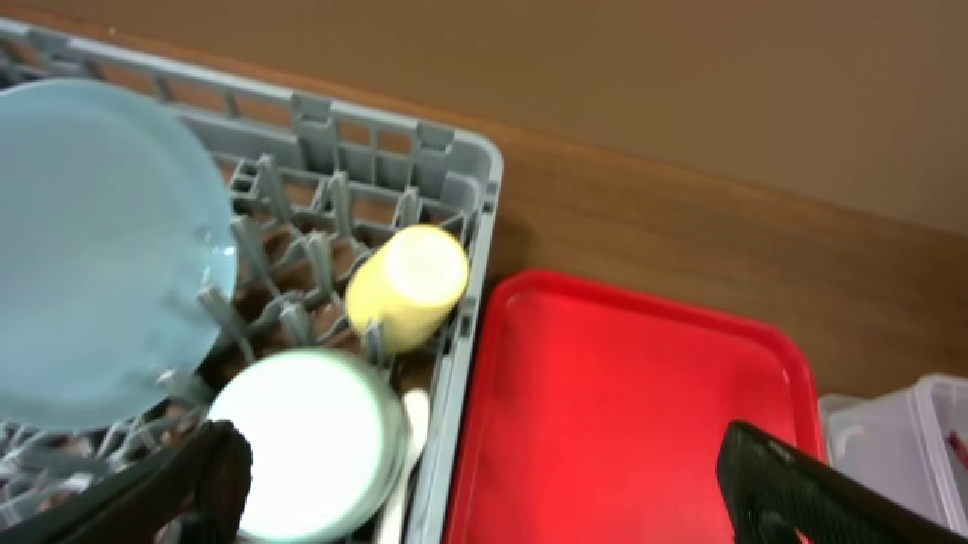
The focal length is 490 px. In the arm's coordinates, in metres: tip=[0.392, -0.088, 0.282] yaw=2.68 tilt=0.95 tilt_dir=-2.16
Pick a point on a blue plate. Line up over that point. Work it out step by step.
Blue plate: pixel (91, 248)
Where the gripper would land: (415, 503)
Gap right in the picture ~ -0.194 m
Gap up in the picture ~ 0.125 m
Picture right, in the arm's axes = (cos(yaw), sin(yaw)) = (cos(2.68), sin(2.68)) = (-0.895, 0.445)
Picture up, in the arm's axes = (-sin(yaw), cos(yaw)) = (-0.445, -0.895)
Move = gap right * picture right + gap up * picture up = -0.194 * (-0.895, 0.445) + 0.125 * (-0.445, -0.895) = (0.118, -0.198) m
Goal = tip + move = (0.392, -0.088) + (0.118, -0.198) = (0.510, -0.286) m
Length of the move = sqrt(0.118**2 + (-0.198)**2) = 0.230 m
Lined up before moving (within 0.02 m)? 0.230 >= 0.02, so no
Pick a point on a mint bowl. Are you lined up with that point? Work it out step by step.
Mint bowl: pixel (303, 445)
Where the gripper would land: (415, 503)
Gap right in the picture ~ -0.063 m
Gap up in the picture ~ 0.027 m
Picture right, in the arm's axes = (cos(yaw), sin(yaw)) = (cos(2.68), sin(2.68)) = (-0.895, 0.445)
Picture up, in the arm's axes = (-sin(yaw), cos(yaw)) = (-0.445, -0.895)
Move = gap right * picture right + gap up * picture up = -0.063 * (-0.895, 0.445) + 0.027 * (-0.445, -0.895) = (0.044, -0.052) m
Goal = tip + move = (0.392, -0.088) + (0.044, -0.052) = (0.436, -0.140) m
Length of the move = sqrt(0.044**2 + (-0.052)**2) = 0.068 m
Lined up (within 0.02 m)? 0.068 >= 0.02, so no
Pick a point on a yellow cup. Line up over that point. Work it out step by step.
Yellow cup: pixel (409, 284)
Where the gripper would land: (415, 503)
Gap right in the picture ~ -0.015 m
Gap up in the picture ~ 0.121 m
Picture right, in the arm's axes = (cos(yaw), sin(yaw)) = (cos(2.68), sin(2.68)) = (-0.895, 0.445)
Picture up, in the arm's axes = (-sin(yaw), cos(yaw)) = (-0.445, -0.895)
Move = gap right * picture right + gap up * picture up = -0.015 * (-0.895, 0.445) + 0.121 * (-0.445, -0.895) = (-0.040, -0.115) m
Goal = tip + move = (0.392, -0.088) + (-0.040, -0.115) = (0.352, -0.203) m
Length of the move = sqrt((-0.040)**2 + (-0.115)**2) = 0.122 m
Lined up before moving (within 0.02 m)? 0.122 >= 0.02, so no
